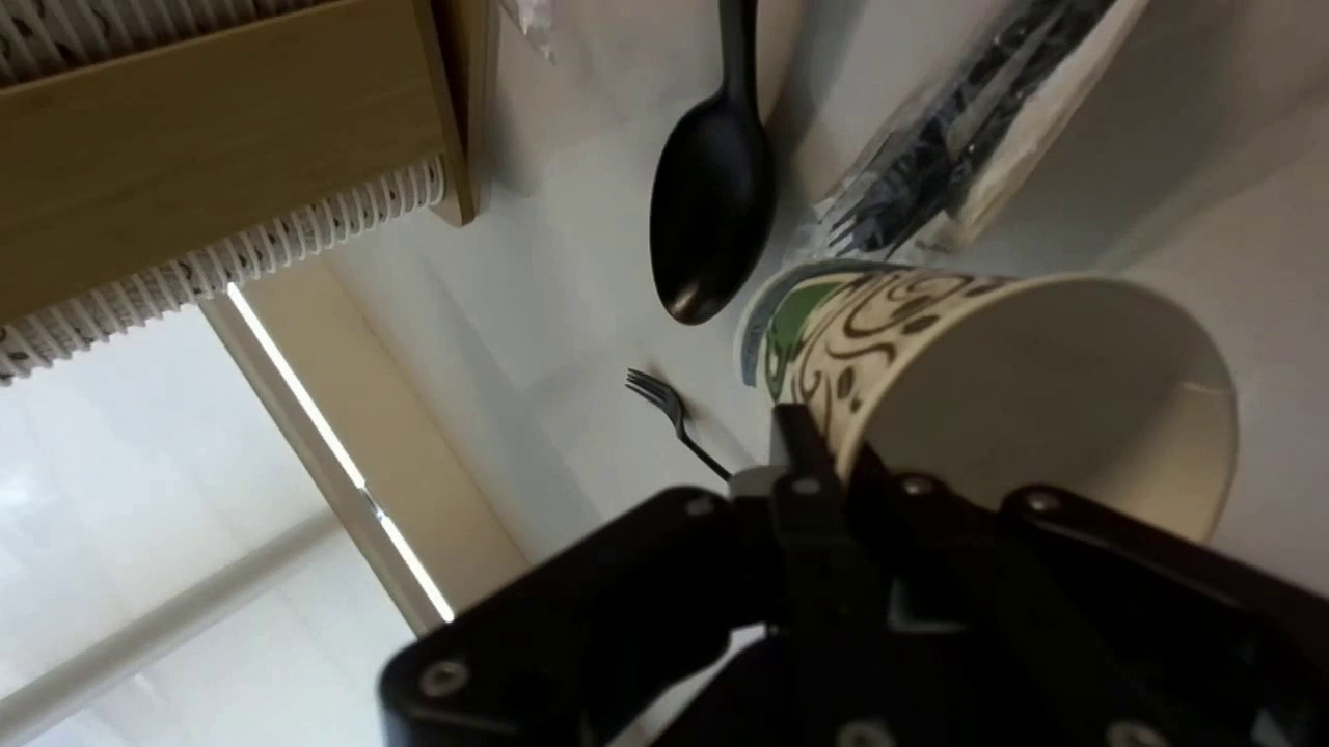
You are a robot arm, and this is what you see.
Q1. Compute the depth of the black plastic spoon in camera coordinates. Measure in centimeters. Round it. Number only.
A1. 31

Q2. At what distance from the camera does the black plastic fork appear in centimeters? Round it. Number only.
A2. 47

